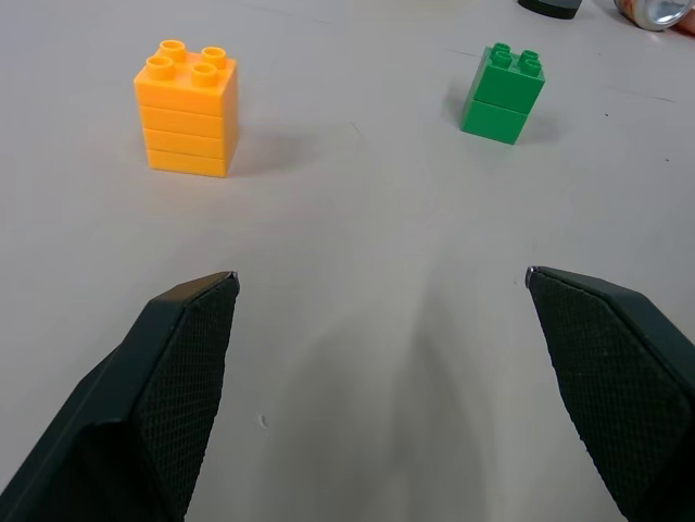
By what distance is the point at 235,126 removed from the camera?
196 mm

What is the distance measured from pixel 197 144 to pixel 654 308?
0.541 feet

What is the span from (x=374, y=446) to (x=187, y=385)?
0.069 meters

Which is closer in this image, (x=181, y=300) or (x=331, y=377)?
(x=181, y=300)

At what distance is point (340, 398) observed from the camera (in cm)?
13.0

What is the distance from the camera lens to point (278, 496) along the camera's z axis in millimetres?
107

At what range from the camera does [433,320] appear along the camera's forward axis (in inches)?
6.19

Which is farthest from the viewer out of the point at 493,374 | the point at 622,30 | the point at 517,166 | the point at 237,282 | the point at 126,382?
the point at 622,30

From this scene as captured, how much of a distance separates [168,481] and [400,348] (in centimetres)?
9.4

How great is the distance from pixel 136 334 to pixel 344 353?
0.084 m

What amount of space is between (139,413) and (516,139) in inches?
9.76

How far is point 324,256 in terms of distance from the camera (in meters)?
0.170

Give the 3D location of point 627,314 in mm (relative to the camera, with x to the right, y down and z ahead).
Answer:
(46, 9, 69)

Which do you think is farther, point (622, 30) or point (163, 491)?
point (622, 30)

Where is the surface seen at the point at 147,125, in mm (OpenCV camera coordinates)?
(-80, -55, 170)

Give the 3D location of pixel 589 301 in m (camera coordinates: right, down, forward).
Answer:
(0.044, 0.007, 0.077)

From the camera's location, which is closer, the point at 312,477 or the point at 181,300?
the point at 181,300

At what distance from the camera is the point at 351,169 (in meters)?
0.212

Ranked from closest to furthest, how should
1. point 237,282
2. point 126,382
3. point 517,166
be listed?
point 126,382 < point 237,282 < point 517,166

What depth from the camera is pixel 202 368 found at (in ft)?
0.254

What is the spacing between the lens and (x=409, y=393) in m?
0.135

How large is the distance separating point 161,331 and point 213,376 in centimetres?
2.1

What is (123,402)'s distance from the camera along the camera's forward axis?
5.6cm
